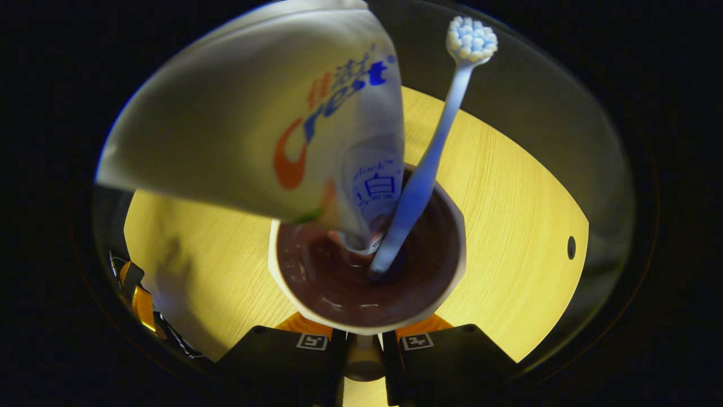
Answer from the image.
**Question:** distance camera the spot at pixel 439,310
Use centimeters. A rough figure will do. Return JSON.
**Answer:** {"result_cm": 14}

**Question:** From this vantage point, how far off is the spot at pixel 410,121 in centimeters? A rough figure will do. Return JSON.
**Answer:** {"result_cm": 23}

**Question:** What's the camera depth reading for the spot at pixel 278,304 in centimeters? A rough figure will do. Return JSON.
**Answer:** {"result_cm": 15}

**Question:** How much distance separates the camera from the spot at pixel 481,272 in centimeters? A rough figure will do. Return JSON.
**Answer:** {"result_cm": 16}

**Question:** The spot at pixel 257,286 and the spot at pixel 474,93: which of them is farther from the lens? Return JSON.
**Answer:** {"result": "spot at pixel 474,93"}

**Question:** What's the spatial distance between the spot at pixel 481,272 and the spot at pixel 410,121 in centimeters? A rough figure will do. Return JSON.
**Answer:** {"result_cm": 24}

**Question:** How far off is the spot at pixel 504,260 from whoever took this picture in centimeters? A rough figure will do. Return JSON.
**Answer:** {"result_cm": 16}

